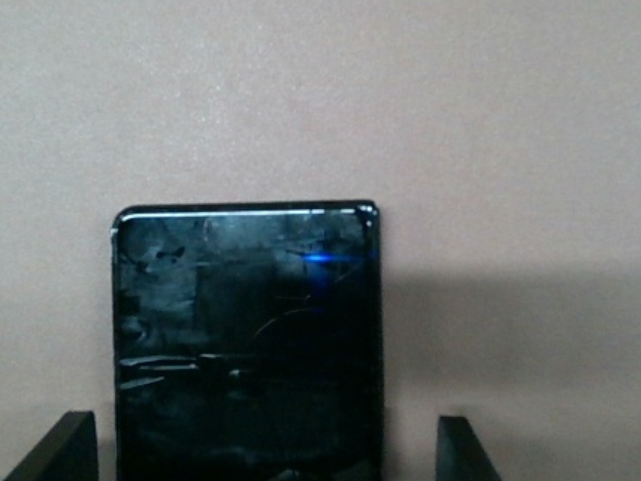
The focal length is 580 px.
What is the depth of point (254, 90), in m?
0.16
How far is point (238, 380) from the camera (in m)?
0.15
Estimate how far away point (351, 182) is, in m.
0.16
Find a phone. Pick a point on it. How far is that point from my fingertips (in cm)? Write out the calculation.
Where the fingertips would meet: at (272, 429), depth ~ 16.4 cm
Phone: at (248, 320), depth ~ 15.0 cm
Ahead = object depth - fingertip depth = 15.0 - 16.4 = -1.4 cm
Right of the fingertips ~ -0.5 cm
Down from the fingertips ~ -3.4 cm
Straight-line distance = sqrt(ahead**2 + right**2 + down**2) = sqrt((-1.4)**2 + (-0.5)**2 + (-3.4)**2) = 3.7 cm
